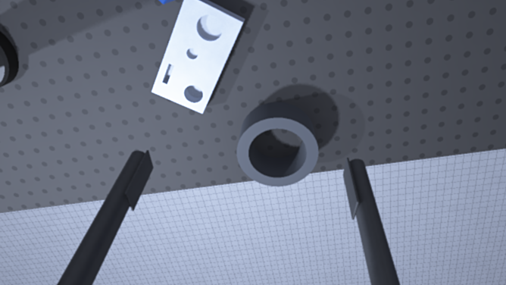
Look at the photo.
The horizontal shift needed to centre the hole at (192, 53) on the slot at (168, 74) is 4 centimeters.
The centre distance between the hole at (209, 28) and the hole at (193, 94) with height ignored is 9 centimeters.
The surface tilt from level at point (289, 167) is 90°.
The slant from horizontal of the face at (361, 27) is 0°.
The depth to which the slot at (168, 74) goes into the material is 1 centimeter.
